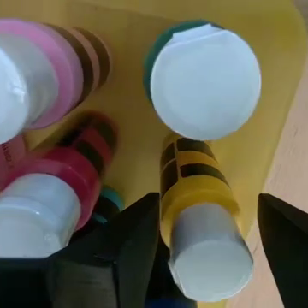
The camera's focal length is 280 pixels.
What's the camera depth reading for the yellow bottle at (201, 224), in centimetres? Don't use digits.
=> Nine centimetres.
